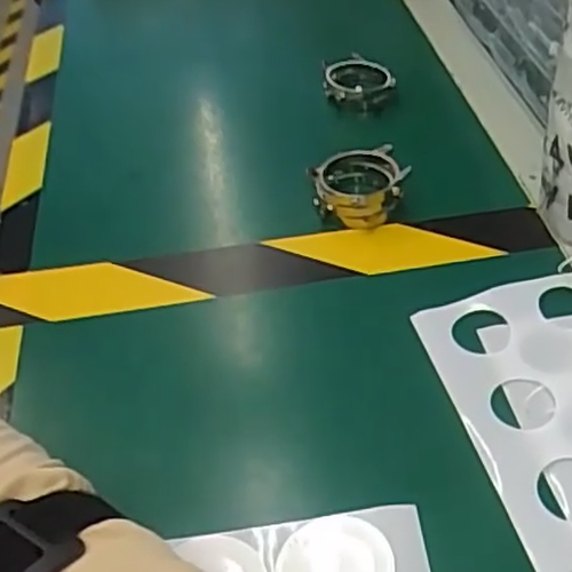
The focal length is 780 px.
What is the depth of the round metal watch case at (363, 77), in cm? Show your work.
Edges: (323, 80), (396, 80)
True size ≈ 5.1 cm
Apparent size = 396 - 323 = 73 px
Distance from the camera = focal length · true size / apparent size = 780 · 5.1 / 73 = 54.5 cm
